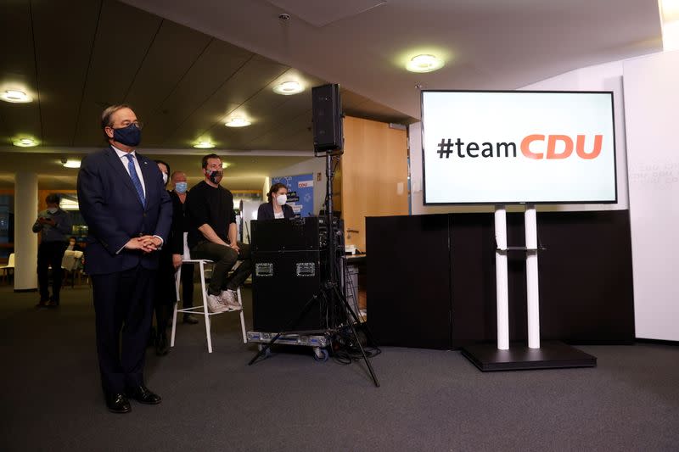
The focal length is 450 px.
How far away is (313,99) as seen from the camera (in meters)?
3.26

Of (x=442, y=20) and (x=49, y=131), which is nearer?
(x=442, y=20)

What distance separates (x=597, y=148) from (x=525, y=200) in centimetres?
64

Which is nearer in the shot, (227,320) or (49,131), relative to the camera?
(227,320)

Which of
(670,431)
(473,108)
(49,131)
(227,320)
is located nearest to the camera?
(670,431)

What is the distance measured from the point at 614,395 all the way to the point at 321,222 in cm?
205

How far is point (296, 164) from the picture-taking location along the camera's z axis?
10141 millimetres

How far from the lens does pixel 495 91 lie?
3.20m

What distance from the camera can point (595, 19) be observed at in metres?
3.52

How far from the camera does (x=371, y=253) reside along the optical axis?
12.2 ft

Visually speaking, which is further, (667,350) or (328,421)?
(667,350)

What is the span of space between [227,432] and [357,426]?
22.7 inches

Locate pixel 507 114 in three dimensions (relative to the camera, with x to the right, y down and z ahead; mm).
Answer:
(1190, -789, 3223)

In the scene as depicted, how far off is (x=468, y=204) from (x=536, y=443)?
1682 millimetres

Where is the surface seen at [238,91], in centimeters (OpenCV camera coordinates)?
(-119, -159, 536)

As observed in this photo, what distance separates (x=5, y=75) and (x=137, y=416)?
14.0ft

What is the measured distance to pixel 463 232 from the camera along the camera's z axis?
3.52 m

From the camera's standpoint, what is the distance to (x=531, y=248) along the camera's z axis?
320cm

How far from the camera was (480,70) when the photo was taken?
473 centimetres

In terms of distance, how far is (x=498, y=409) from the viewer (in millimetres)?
2217

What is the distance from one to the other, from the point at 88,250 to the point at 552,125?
305 cm

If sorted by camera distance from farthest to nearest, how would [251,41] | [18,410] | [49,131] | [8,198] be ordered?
[8,198]
[49,131]
[251,41]
[18,410]

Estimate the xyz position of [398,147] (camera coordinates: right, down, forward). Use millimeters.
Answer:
(889, -1190, 6844)
